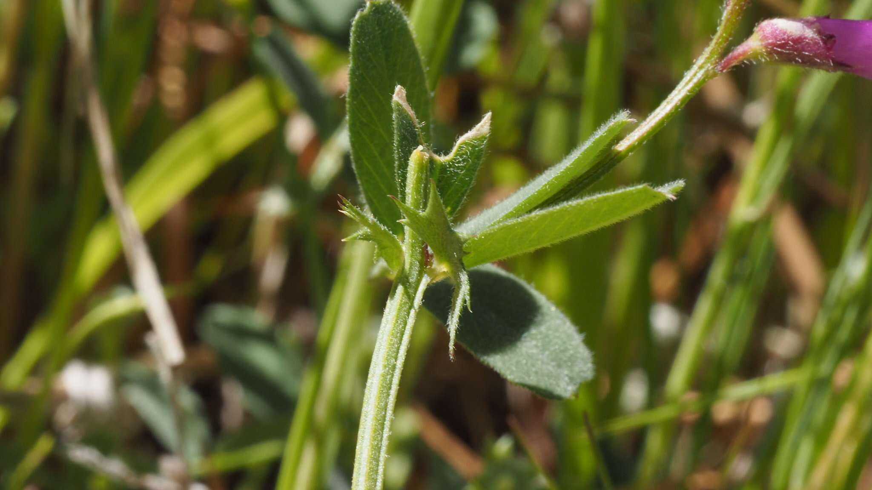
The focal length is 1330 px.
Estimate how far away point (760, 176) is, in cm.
12.2
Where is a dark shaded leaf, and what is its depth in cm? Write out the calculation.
Location: (518, 333)
Edges: (443, 281), (586, 380)
Size in pixels = √((586 − 443)² + (380 − 281)²) = 174 px
Physical size ≈ 1.1 cm
Depth = focal length × physical size / size in pixels = 1330 × 1.1 / 174 = 8.4 cm
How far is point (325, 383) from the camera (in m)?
0.111
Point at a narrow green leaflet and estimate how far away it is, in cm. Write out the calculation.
Location: (564, 222)
Edges: (463, 259), (683, 184)
Size in pixels = √((683 − 463)² + (259 − 184)²) = 232 px
Physical size ≈ 1.4 cm
Depth = focal length × physical size / size in pixels = 1330 × 1.4 / 232 = 8.0 cm
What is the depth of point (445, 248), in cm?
7.9
